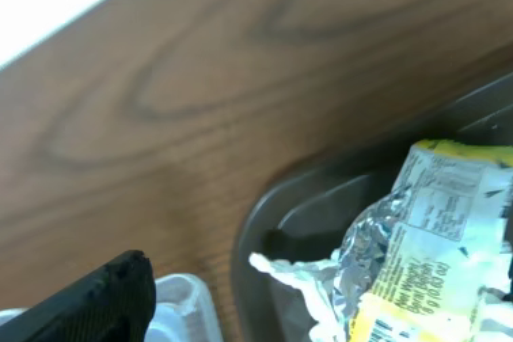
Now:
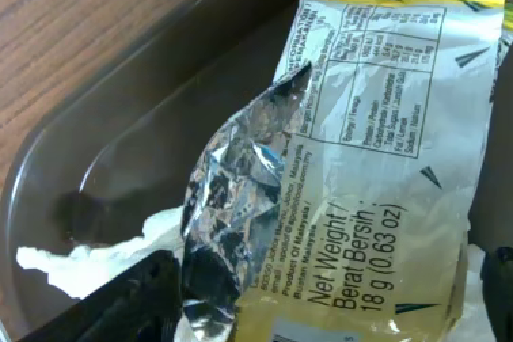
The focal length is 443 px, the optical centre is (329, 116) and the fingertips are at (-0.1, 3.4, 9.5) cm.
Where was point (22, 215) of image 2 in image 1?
[249, 235]
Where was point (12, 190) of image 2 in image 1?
[248, 219]
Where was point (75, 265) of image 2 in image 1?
[284, 268]
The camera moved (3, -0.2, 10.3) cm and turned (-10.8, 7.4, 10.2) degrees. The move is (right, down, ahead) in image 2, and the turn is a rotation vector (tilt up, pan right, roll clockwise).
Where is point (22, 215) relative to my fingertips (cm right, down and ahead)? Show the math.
Match in image 1: (249, 235)
Lens distortion: small
With the camera's turn undone = (249, 235) rotated by (10.8, -7.4, -10.2) degrees = (207, 168)
Disparity in x = 207 − 22 = 185 px
Pixels from centre = 207 − 329 = -122 px
Depth = (focal length × move right − pixels from centre × move ahead) / disparity = (443 × 3 − (-122) × 10.3) / 185 = (1329 − (-1256.6)) / 185 = 2585.6 / 185 = 14.0 cm
Right of the camera = (x − centre x) × depth / focal length = (22 − 329) × 14.0 / 443 = -9.7 cm
Down from the camera = (y − centre y) × depth / focal length = (215 − 116) × 14.0 / 443 = 3.1 cm
From the fingertips = (right, down, depth) − fingertips = (-9.7, 3.1, 14.0) − (-0.1, 3.4, 9.5) = (-9.6, -0.3, 4.5) cm
Is that point where the fingertips would close? no
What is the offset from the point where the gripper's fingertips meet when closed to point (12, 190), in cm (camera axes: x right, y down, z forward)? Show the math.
Match in image 1: (248, 219)
Lens distortion: small
With the camera's turn undone = (248, 219) rotated by (10.8, -7.4, -10.2) degrees = (203, 153)
Disparity in x = 203 − 12 = 191 px
Pixels from centre = 203 − 329 = -126 px
Depth = (focal length × move right − pixels from centre × move ahead) / disparity = (443 × 3 − (-126) × 10.3) / 191 = (1329 − (-1297.8)) / 191 = 2626.8 / 191 = 13.8 cm
Right of the camera ≈ -10.0 cm
Down from the camera ≈ 2.4 cm
From the fingertips = (right, down, depth) − fingertips = (-10.0, 2.4, 13.8) − (-0.1, 3.4, 9.5) = (-9.9, -1.0, 4.3) cm
Is that point where the fingertips would close? no
